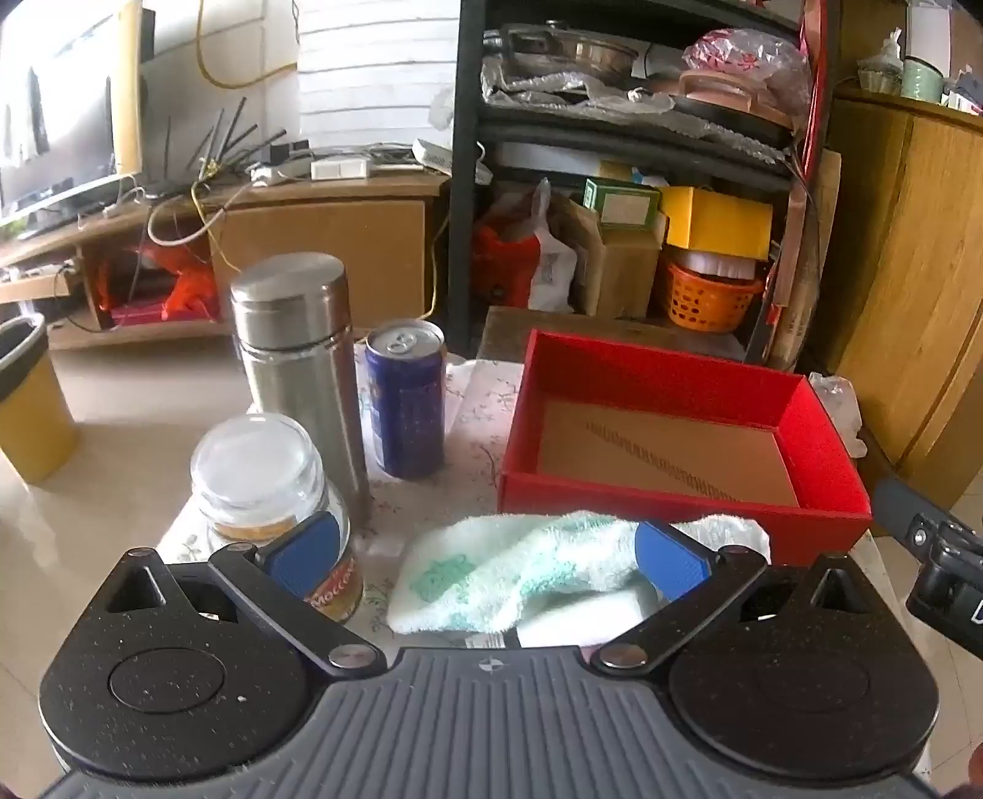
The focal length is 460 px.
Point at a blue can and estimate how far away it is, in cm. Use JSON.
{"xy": [406, 400], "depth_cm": 30.3}
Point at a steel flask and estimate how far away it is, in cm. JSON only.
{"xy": [301, 381], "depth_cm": 22.1}
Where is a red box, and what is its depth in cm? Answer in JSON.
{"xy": [655, 500], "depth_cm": 26.4}
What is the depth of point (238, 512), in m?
0.169
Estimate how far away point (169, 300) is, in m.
0.726
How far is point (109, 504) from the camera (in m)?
0.622
